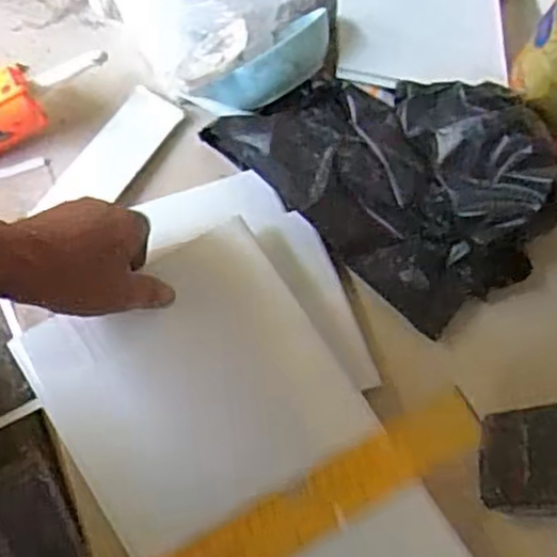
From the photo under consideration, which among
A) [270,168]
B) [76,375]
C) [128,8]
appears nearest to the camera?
[76,375]

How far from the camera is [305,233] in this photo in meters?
0.628

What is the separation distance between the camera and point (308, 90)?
653mm

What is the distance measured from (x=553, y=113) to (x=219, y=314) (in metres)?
0.368

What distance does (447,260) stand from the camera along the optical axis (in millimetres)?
646

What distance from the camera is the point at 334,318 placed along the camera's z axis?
61.2 centimetres

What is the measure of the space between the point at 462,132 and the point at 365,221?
111 millimetres

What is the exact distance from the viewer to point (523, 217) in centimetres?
61.8

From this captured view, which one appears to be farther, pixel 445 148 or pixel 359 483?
pixel 445 148

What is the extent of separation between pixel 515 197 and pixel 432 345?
14.2 centimetres

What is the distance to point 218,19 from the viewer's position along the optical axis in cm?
60.3

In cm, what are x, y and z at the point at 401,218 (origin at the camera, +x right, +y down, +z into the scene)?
(10.9, -5.3, 64.8)

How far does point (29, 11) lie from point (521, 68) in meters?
0.469

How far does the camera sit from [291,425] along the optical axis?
59.2 centimetres

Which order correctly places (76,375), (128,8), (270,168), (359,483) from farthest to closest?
(128,8) → (270,168) → (76,375) → (359,483)

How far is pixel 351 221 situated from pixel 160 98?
20.9cm

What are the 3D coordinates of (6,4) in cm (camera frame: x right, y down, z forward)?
(-25.7, -25.9, 68.2)

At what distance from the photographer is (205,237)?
0.587m

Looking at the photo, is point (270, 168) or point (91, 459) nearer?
point (91, 459)

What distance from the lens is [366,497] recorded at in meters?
0.450

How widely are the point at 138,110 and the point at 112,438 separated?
0.971 ft

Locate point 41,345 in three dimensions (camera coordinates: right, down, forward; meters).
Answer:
(-0.181, 0.051, 0.544)
